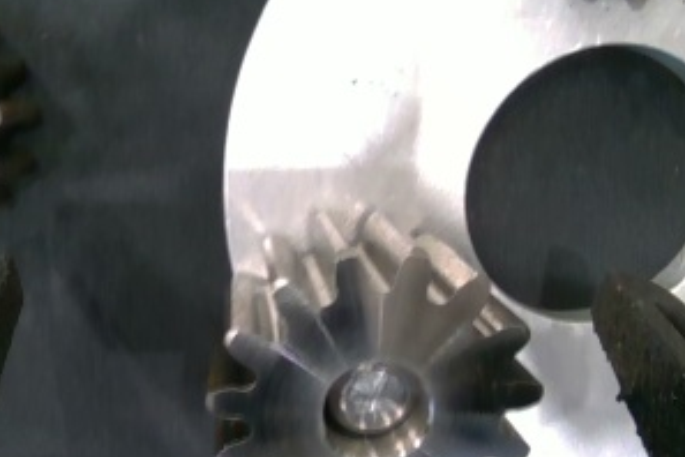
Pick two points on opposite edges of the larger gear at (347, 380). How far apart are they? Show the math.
Real size ≈ 4.1 cm
Edge pixels: (233, 357), (501, 412)
Size in pixels = sqrt((501 - 233)^2 + (412 - 357)^2) = 274 px
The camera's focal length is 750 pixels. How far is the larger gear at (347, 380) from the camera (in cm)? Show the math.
Distance = focal length * real size / size in pixels = 750 * 4.1 / 274 = 11.2 cm
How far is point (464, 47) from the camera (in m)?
0.127
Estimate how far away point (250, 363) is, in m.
0.111
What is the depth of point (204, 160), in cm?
13.6
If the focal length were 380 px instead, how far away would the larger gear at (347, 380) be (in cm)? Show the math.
Distance = focal length * real size / size in pixels = 380 * 4.1 / 274 = 5.7 cm
